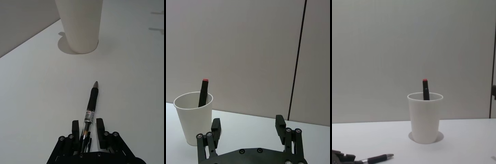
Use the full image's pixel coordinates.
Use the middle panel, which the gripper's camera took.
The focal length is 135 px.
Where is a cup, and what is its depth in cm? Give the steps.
Pixel: (194, 119)
Opposite edges: (180, 123), (211, 112)
Size in pixels = sqrt((211 - 180)**2 + (123 - 112)**2) = 33 px
Actual size ~ 7.4 cm
Depth = focal length * actual size / size in pixels = 135 * 7.4 / 33 = 30.3 cm
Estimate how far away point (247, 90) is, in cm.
44.2
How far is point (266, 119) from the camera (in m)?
0.439
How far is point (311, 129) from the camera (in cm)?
38.1
